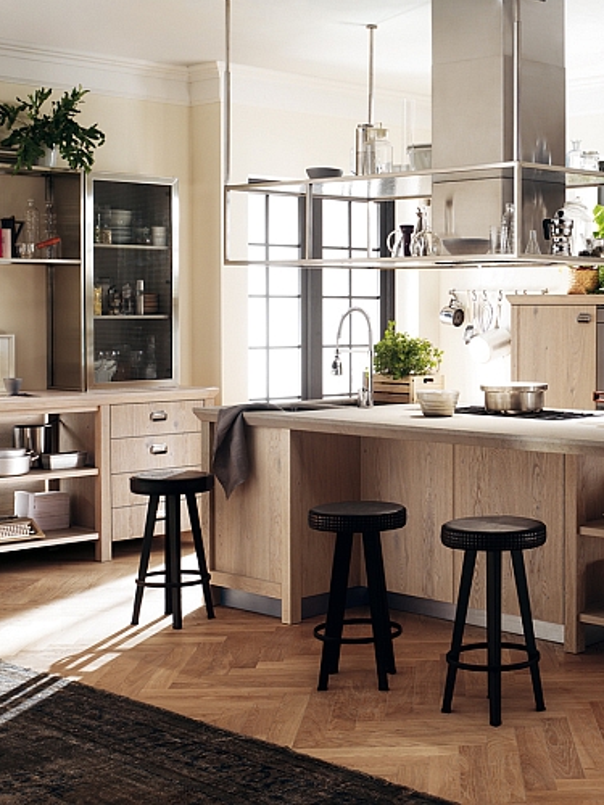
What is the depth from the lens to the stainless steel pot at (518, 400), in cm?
578.9
